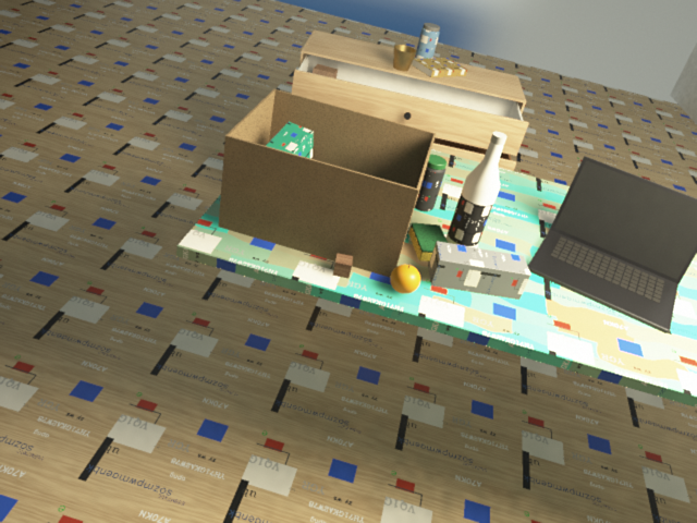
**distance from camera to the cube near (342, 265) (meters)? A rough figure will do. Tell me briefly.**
Relative to the camera, the cube near (342, 265) sits at a depth of 1.3 m.

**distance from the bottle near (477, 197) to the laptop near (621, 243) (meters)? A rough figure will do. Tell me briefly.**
A string stretched from the bottle near (477, 197) to the laptop near (621, 243) would measure 0.5 m.

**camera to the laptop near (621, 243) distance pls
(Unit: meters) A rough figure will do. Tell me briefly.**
The distance between the lens and the laptop near (621, 243) is 1.6 m.

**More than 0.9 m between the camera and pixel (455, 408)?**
yes

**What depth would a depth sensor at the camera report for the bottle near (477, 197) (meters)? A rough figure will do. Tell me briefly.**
The range from the camera to the bottle near (477, 197) is 1.3 m.

